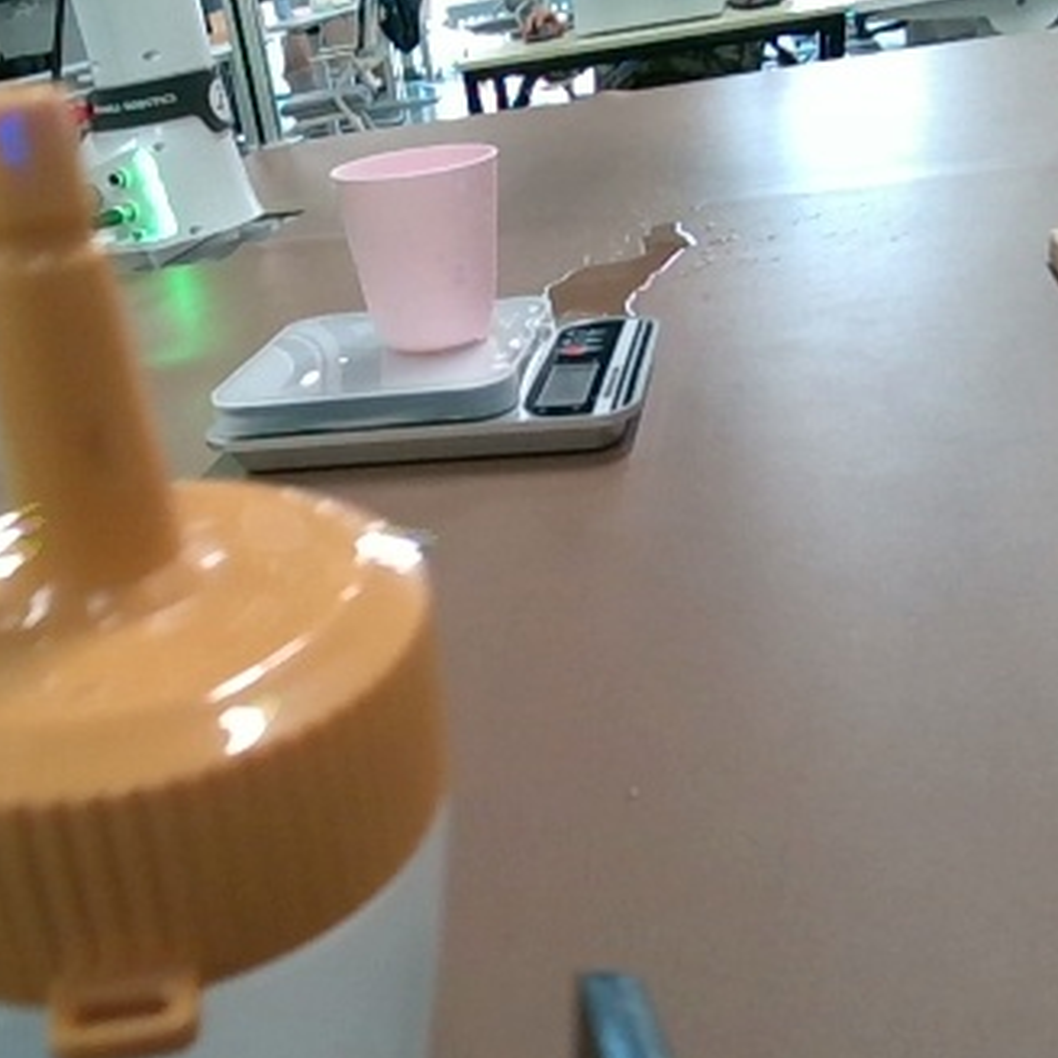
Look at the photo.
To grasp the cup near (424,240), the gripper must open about 0.065 m.
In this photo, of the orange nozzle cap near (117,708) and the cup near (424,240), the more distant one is the cup.
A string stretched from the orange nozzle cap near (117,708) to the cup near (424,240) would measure 0.488 m.
